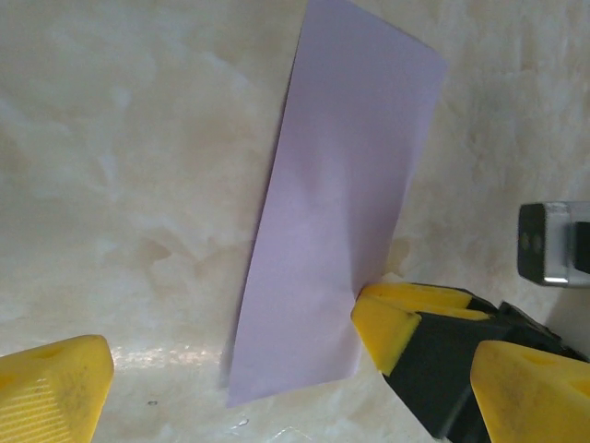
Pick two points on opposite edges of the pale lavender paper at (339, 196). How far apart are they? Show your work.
Real size ≈ 20.2 cm
Opposite edges: (298, 387), (379, 20)
Size in the image = √((379 - 298)² + (387 - 20)²) = 376 px
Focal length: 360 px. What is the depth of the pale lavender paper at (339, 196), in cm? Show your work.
Depth = focal length · real size / size in the image = 360 · 20.2 / 376 = 19.3 cm
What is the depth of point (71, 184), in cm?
11.8
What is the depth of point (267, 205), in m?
0.166
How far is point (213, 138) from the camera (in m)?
0.143
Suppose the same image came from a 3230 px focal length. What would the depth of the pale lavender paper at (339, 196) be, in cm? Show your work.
Depth = focal length · real size / size in the image = 3230 · 20.2 / 376 = 173.5 cm
